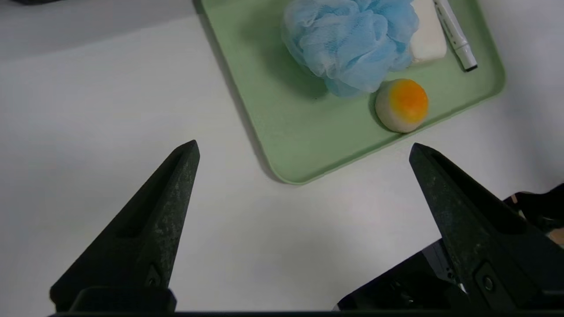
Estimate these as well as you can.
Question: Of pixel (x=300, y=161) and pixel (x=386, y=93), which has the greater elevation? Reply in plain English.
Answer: Pixel (x=386, y=93) is higher.

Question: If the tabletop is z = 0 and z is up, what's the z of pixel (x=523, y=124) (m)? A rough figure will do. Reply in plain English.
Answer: It's 0.00 m up.

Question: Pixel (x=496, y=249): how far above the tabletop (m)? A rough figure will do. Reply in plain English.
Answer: It's 0.26 m up.

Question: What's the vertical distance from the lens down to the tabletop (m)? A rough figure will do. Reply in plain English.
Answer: It's 0.32 m up.

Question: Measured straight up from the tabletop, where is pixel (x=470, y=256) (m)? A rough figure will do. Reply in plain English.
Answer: Its height is 0.25 m.

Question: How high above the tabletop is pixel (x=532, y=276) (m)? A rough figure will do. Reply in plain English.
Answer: Its height is 0.27 m.

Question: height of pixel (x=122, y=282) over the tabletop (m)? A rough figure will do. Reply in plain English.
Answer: Its height is 0.24 m.

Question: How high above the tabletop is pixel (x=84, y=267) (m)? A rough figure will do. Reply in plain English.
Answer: Its height is 0.24 m.

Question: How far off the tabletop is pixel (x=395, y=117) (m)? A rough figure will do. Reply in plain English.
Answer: Its height is 0.03 m.

